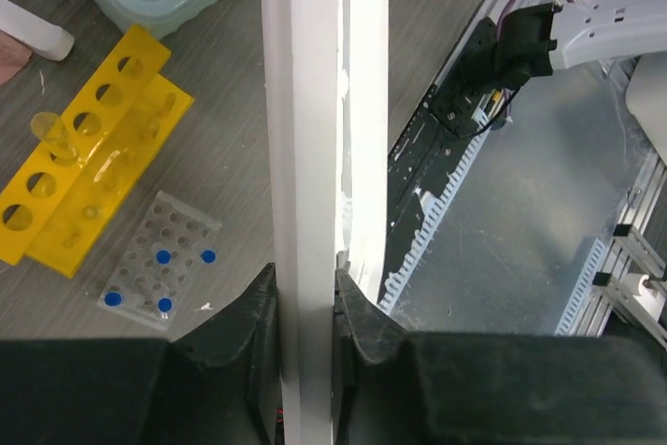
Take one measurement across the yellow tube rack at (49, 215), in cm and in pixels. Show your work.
Physical size: about 23.5 cm
Opposite edges: (14, 264), (158, 74)
Apparent size = sqrt((158 - 14)^2 + (264 - 74)^2) = 238 px
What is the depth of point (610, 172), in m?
0.786
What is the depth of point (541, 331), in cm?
70.7
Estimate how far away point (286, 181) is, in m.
0.100
